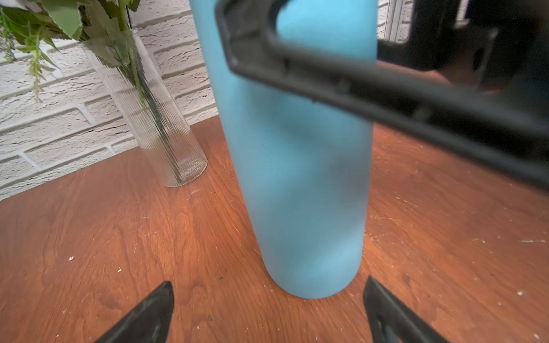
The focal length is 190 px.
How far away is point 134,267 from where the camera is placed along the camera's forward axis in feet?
0.771

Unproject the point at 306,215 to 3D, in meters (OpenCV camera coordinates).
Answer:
(0.022, 0.022, 0.118)

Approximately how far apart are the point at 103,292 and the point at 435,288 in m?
0.340

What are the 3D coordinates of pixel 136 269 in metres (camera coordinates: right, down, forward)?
(-0.162, 0.104, 0.233)

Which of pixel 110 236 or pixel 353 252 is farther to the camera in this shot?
pixel 110 236

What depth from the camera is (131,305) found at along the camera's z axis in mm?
203

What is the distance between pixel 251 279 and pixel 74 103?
19.81 inches

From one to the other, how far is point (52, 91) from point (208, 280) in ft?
1.585

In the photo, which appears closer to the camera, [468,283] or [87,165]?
[468,283]

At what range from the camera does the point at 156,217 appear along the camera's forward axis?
288mm

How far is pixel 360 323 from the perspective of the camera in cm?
15.8

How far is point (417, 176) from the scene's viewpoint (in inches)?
10.09

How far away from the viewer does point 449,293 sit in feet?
0.535

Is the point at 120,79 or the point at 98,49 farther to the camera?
the point at 120,79

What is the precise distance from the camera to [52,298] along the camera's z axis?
0.227 metres

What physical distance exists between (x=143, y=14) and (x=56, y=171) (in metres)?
0.381

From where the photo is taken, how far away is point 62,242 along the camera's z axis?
0.949ft
